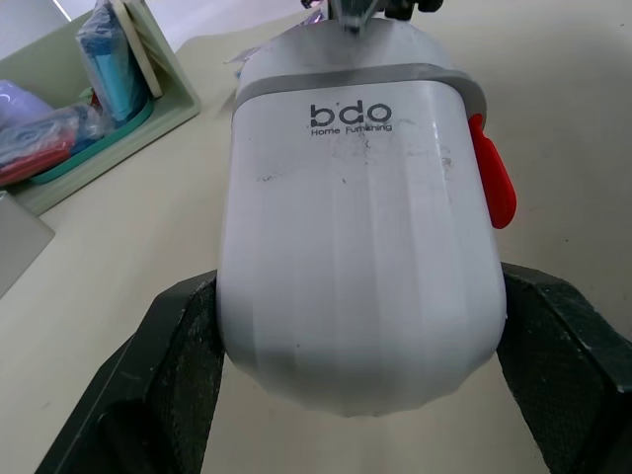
Question: Tell me the distance from the viewpoint to the red latch at [491, 184]. [cm] Just the number.
Answer: 10.0

Question: Tell me the distance from the camera to the point at [72, 111]. [cm] Just the number.
Answer: 51.9

Question: Please determine how far apart the red latch at [491, 184] and the point at [208, 360] are. [cm] Just the number.
Answer: 8.1

Question: How far back from the lens is the point at [194, 308]? [cm] Just the number.
Answer: 7.3

